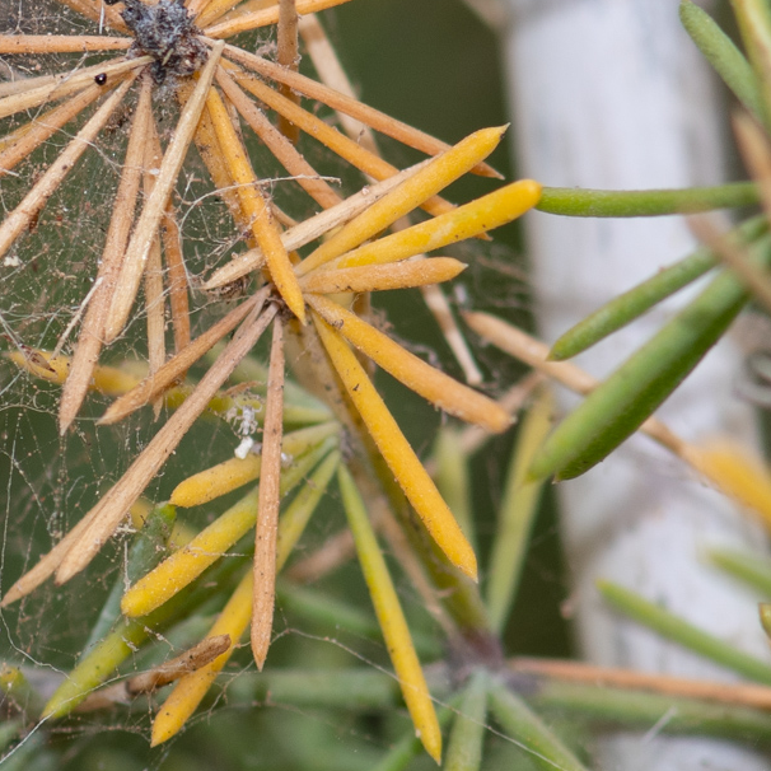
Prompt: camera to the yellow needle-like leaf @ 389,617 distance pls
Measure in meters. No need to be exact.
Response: About 0.06 meters

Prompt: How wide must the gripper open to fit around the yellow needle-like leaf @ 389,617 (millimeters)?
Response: About 1 millimeter

